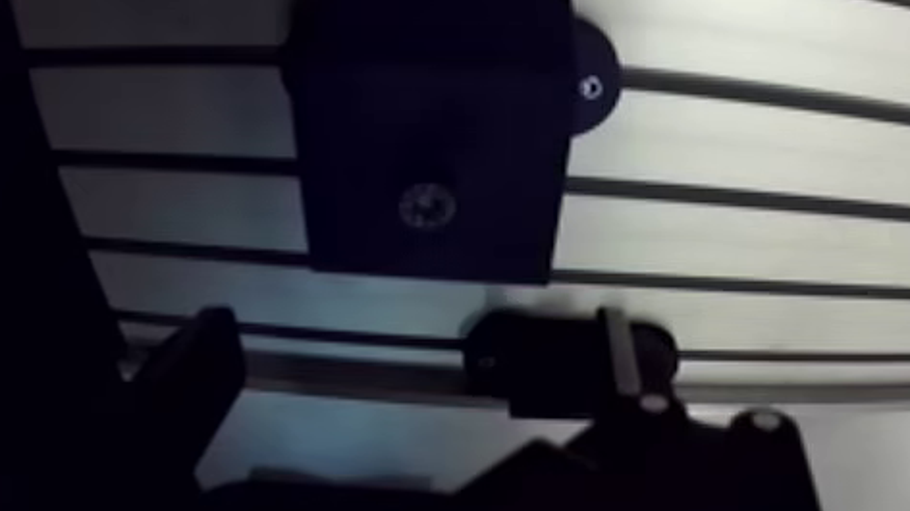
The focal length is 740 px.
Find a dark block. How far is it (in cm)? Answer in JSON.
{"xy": [428, 53], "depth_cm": 18.4}
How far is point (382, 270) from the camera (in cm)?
22.3
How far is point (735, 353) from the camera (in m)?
0.37
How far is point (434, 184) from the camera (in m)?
0.19
